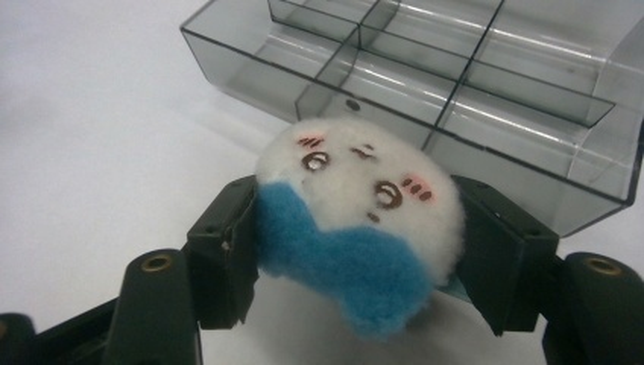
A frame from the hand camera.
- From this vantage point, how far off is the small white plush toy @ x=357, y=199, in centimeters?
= 6.8
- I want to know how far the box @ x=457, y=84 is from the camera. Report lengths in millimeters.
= 160
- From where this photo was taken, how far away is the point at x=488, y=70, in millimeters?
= 154
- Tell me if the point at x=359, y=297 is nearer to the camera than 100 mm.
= Yes.
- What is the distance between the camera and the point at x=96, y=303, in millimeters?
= 138
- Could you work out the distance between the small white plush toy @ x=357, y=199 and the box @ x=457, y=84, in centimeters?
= 12.0
